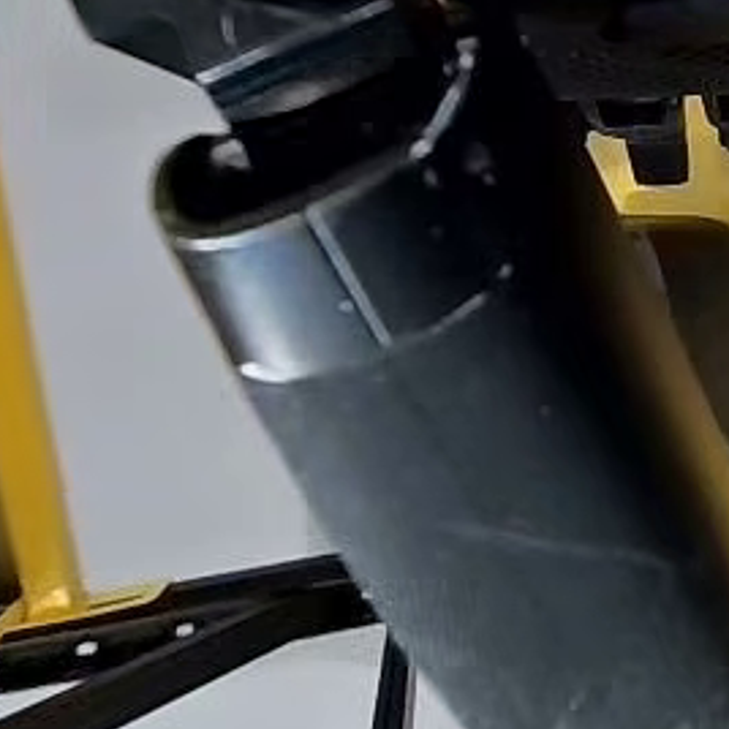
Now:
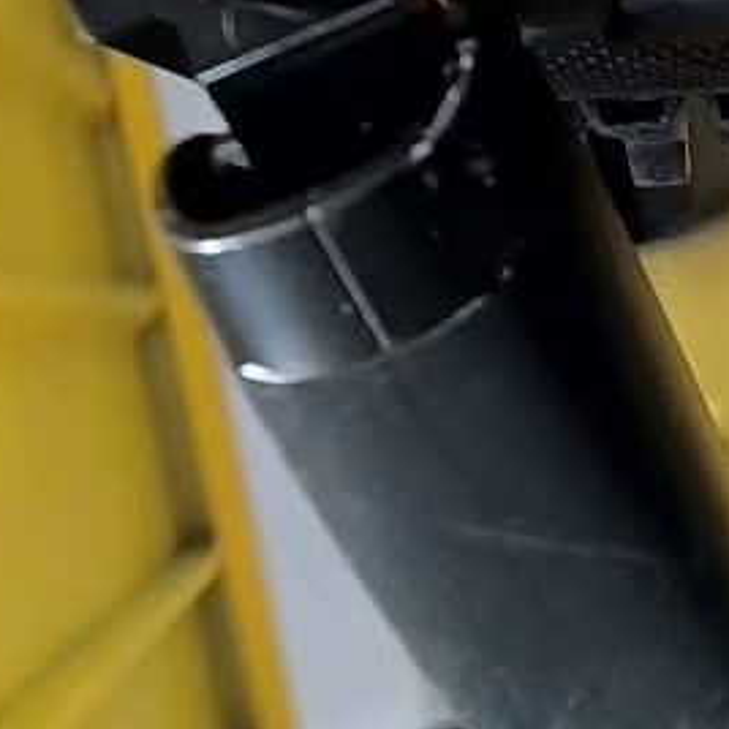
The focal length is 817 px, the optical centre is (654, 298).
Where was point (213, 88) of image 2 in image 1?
on the gripper
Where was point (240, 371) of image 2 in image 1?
on the gripper
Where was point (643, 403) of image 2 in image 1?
on the gripper
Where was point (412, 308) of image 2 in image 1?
on the gripper
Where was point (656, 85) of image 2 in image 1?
on the gripper
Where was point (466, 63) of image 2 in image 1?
on the gripper
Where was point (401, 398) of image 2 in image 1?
on the gripper
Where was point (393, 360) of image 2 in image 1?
on the gripper
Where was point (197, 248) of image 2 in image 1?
on the gripper
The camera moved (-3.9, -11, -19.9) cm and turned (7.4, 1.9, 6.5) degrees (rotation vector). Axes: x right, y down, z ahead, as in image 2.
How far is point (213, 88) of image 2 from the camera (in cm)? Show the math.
In image 1: it moves with the camera, so can't triangulate
Depth ~ 5.7 cm
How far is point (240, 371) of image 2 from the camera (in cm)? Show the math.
In image 1: it moves with the camera, so can't triangulate
Depth ~ 6.5 cm
